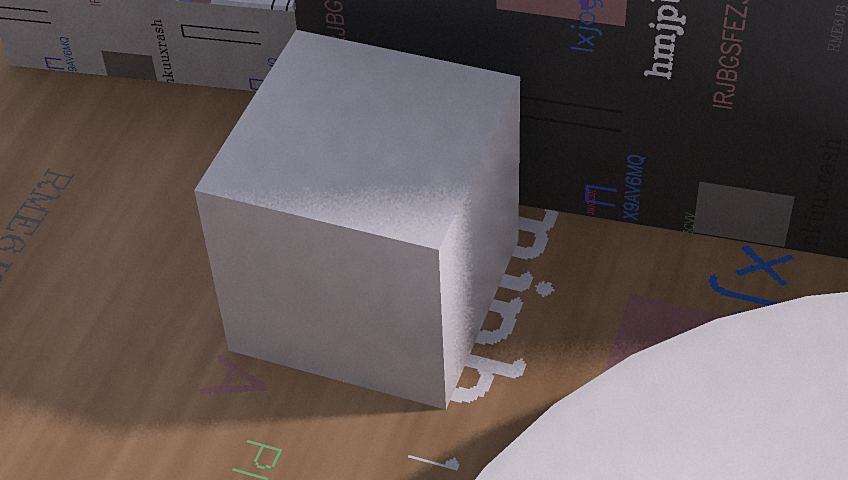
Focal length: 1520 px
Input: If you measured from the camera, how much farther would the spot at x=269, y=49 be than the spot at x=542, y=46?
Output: 5.6 cm.
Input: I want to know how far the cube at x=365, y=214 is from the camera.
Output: 28.8 cm.
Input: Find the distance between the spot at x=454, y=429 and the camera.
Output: 31.5 cm.
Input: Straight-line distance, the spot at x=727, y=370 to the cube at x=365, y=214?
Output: 7.8 cm.
